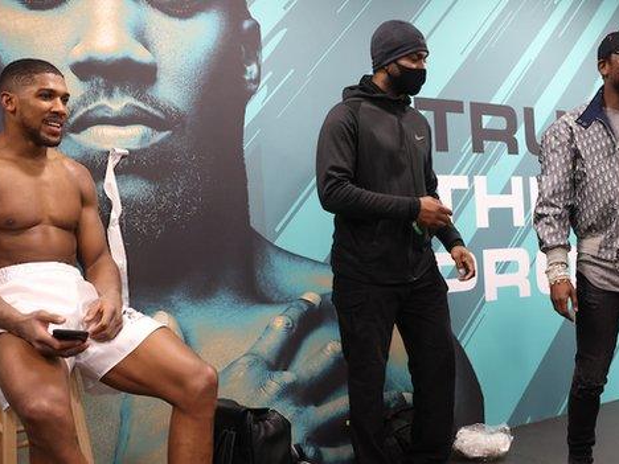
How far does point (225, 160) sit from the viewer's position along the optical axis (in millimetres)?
2708

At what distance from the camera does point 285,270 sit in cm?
282

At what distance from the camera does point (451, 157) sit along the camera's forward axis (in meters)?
3.29

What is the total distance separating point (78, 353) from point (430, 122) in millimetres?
1983

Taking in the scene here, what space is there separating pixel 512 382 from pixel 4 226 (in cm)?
246

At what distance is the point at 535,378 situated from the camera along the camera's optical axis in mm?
3532

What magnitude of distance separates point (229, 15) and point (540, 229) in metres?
1.39

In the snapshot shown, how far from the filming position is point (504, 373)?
3.41m

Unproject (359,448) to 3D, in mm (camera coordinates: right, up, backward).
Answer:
(158, -694, -2310)

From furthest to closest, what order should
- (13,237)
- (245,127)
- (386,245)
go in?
(245,127), (386,245), (13,237)

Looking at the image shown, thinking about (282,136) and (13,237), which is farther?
(282,136)

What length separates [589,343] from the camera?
7.54 feet

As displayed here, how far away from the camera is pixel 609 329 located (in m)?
2.28

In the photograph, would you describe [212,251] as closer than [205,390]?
No

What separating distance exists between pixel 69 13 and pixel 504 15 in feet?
6.81

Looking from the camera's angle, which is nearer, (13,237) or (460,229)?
(13,237)

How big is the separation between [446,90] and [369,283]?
137 cm

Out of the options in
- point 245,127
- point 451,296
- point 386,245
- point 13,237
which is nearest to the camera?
point 13,237

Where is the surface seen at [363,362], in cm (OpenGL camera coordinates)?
(17, -42, -230)

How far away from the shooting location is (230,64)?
274cm

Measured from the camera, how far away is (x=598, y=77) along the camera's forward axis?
387 centimetres

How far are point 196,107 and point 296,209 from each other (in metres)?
0.56

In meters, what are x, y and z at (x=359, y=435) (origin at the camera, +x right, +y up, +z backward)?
(0.16, -0.65, -2.31)
